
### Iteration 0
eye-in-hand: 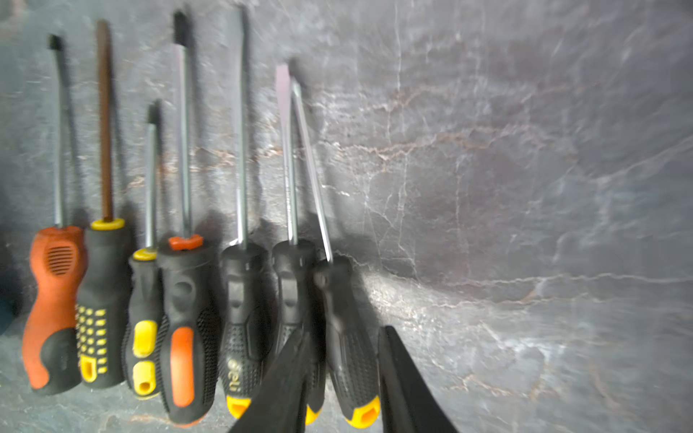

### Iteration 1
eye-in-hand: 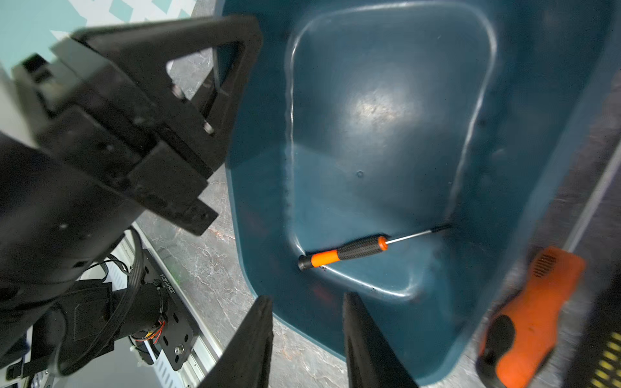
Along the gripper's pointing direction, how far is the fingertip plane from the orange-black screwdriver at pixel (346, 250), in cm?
9.3cm
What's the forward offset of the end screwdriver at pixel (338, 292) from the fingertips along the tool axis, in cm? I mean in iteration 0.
2.2cm
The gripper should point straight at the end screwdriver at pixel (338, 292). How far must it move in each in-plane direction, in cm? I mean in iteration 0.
left by 0.2cm, then up by 0.6cm
